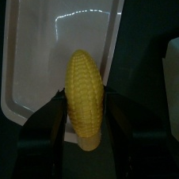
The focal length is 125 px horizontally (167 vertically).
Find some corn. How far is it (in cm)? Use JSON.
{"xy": [83, 95], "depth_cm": 11.0}
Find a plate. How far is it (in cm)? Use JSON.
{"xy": [44, 47], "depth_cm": 18.4}
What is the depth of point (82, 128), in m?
0.116
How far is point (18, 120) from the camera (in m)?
0.187
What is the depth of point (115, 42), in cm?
17.2
